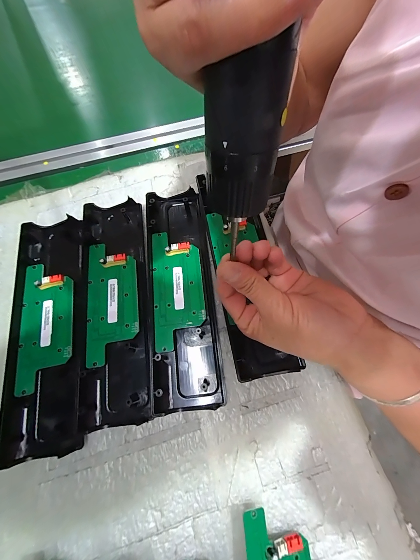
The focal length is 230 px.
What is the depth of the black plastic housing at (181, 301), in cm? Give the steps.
Endpoints: (170, 197), (190, 410)
True span ~ 23.9 cm
Apparent span = sqrt((190 - 170)**2 + (410 - 197)**2) = 214 px
Distance = focal length * true span / apparent span = 230 * 23.9 / 214 = 25.7 cm
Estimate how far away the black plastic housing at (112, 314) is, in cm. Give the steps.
Endpoints: (109, 208), (116, 427)
True span ~ 24.1 cm
Apparent span = sqrt((116 - 109)**2 + (427 - 208)**2) = 219 px
Distance = focal length * true span / apparent span = 230 * 24.1 / 219 = 25.3 cm
